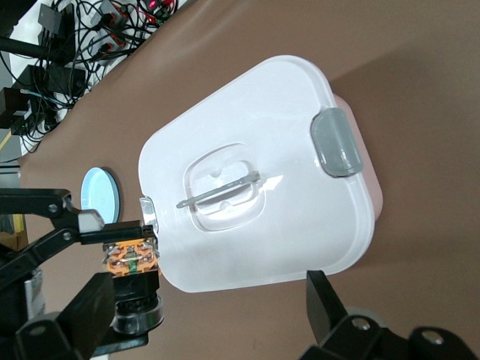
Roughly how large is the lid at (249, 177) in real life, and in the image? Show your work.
Physical size ≈ 23.2 cm
Endpoints: (222, 88), (281, 280)
Apparent size = √((281 - 222)² + (280 - 88)²) = 201 px
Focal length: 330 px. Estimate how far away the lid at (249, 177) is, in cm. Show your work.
Depth = focal length · physical size / apparent size = 330 · 23.2 / 201 = 38.1 cm
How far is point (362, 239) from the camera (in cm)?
29.8
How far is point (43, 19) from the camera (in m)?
1.05
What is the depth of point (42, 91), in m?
1.09
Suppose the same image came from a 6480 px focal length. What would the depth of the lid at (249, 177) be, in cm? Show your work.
Depth = focal length · physical size / apparent size = 6480 · 23.2 / 201 = 747.9 cm
